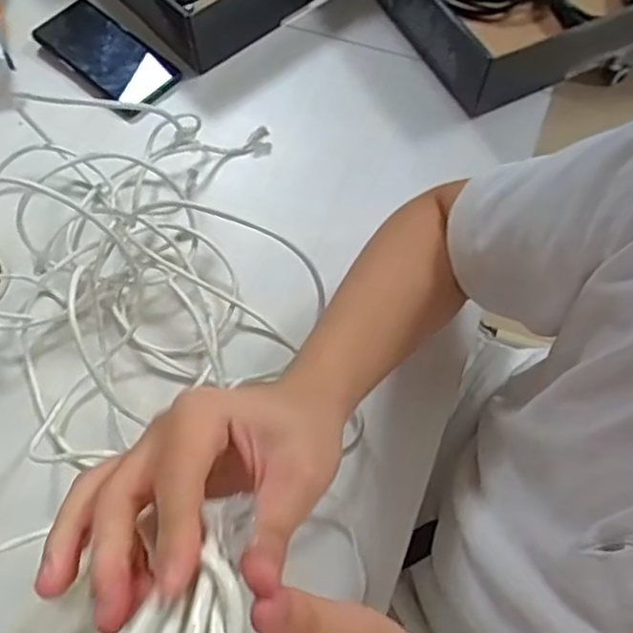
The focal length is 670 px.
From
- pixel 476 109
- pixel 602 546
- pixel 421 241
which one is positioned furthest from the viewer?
pixel 476 109

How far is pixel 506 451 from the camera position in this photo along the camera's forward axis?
0.504m

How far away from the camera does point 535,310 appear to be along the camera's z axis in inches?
16.71

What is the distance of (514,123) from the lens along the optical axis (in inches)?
26.60

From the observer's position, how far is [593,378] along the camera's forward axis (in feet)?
1.154

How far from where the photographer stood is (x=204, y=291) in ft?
1.849

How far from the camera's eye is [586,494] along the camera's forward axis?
0.356 metres

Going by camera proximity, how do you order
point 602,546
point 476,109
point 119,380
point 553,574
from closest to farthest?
point 602,546 < point 553,574 < point 119,380 < point 476,109

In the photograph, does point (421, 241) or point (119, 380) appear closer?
point (421, 241)

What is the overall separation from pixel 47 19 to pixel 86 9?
0.044 meters

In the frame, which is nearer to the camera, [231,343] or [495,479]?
[495,479]

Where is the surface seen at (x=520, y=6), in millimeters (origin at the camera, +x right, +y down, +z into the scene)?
(220, -335, 713)

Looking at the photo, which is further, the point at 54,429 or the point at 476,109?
the point at 476,109

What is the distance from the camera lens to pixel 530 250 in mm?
386

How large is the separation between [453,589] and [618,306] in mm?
283

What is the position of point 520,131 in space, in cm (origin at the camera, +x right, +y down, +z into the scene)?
(20.7, -18.8, 67.6)

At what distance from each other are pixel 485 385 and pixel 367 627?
0.379m

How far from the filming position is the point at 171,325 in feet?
1.905

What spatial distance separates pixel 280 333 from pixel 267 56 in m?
0.336

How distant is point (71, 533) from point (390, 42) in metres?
0.605

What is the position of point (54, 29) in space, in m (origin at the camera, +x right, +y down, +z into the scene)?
(-0.286, -0.314, 0.706)

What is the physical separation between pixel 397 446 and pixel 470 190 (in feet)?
0.710

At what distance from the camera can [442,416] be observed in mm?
566
